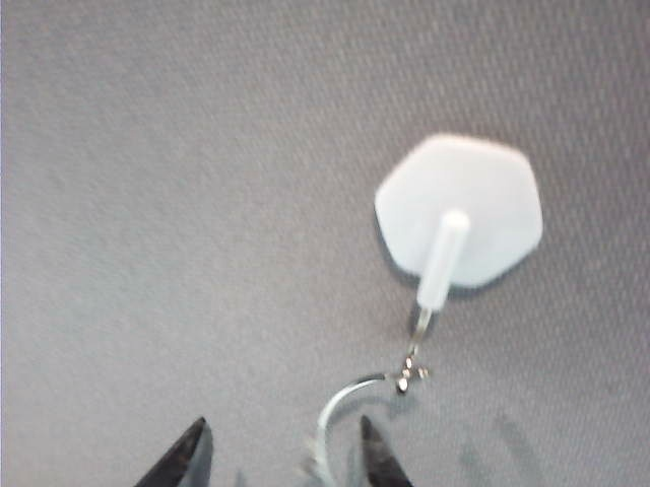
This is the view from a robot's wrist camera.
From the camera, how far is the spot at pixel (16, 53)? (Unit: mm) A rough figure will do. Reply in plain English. The depth is 95mm.
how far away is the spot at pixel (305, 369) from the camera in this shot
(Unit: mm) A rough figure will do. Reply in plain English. Close to 120mm.
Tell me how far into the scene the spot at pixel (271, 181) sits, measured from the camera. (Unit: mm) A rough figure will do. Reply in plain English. Close to 96mm.
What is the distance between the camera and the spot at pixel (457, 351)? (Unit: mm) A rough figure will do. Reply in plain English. Somewhere near 106mm.
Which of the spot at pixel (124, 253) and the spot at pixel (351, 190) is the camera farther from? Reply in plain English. The spot at pixel (124, 253) is further.
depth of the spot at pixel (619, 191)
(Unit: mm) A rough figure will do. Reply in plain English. Roughly 81mm.
